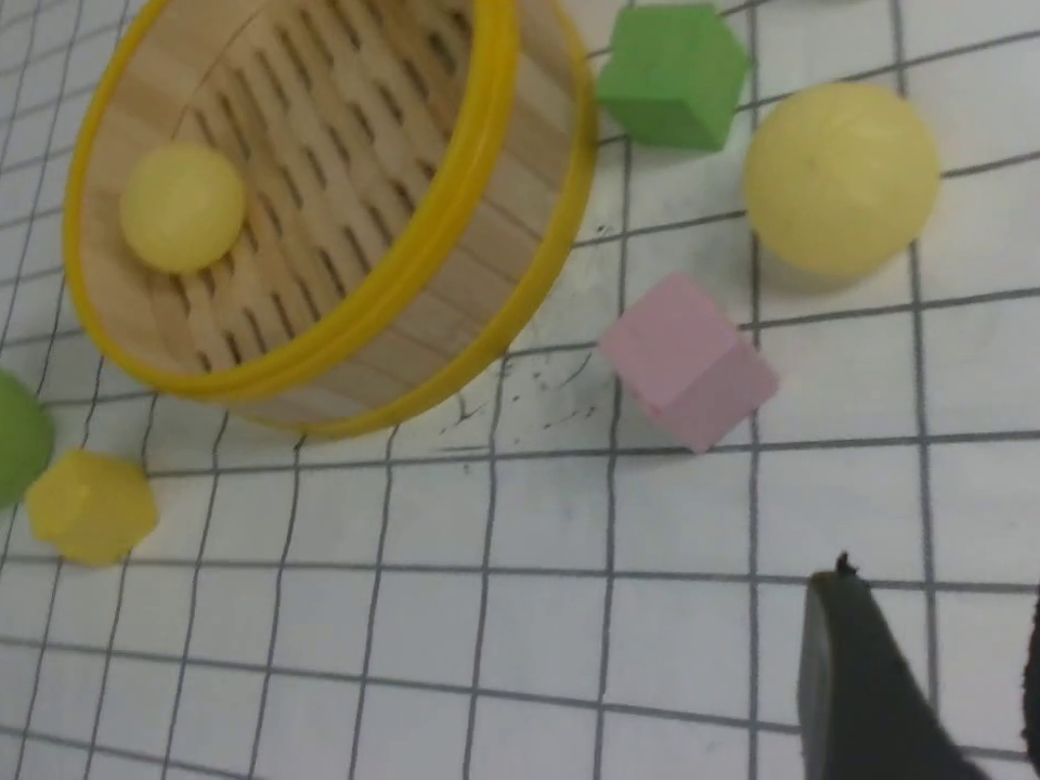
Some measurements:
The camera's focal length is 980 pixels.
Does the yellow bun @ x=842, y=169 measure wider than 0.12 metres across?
no
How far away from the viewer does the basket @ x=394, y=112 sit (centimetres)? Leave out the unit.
38.6
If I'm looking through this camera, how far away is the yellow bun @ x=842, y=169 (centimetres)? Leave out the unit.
26.6
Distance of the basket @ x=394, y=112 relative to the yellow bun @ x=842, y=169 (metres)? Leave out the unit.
0.193
